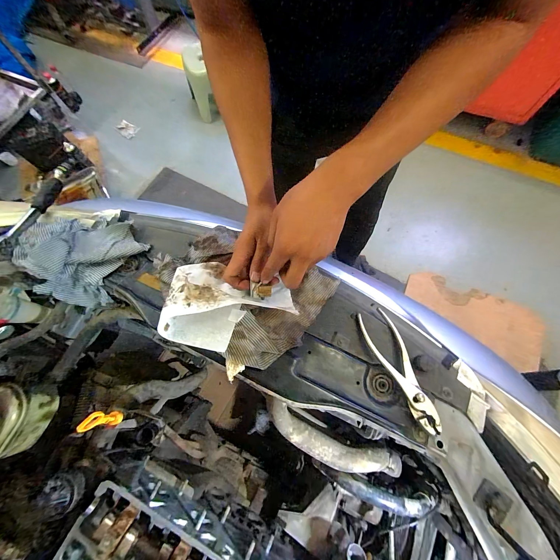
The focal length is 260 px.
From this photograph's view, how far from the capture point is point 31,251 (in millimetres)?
435

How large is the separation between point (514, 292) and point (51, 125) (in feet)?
8.560

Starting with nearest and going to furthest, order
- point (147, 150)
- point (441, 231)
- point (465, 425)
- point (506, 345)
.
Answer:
point (465, 425)
point (506, 345)
point (441, 231)
point (147, 150)

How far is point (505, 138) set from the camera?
1486mm

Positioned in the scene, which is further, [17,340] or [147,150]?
[147,150]

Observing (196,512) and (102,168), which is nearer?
(196,512)

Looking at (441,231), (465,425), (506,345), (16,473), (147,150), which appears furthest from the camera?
(147,150)

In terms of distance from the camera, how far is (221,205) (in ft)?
4.921

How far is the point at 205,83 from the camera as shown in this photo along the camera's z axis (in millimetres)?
1472

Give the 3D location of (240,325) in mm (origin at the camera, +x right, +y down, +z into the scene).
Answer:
(-61, 72, 398)

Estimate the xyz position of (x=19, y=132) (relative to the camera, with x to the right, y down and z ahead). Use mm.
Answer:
(-1351, -763, 1322)

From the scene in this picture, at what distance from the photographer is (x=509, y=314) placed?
1.183m

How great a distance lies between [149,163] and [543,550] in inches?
81.26

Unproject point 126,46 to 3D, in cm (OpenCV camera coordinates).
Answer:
(-108.4, -164.9, 180.2)

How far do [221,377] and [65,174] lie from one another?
1.372 metres

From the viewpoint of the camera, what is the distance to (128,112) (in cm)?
165.0

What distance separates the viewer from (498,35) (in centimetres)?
26.2

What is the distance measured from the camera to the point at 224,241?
50.7cm

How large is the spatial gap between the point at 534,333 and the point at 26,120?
2746 mm

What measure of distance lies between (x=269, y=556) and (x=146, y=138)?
204.5 centimetres

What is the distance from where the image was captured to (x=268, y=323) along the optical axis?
408 mm

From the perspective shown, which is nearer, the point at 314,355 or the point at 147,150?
the point at 314,355

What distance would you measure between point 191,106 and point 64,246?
5.756 ft
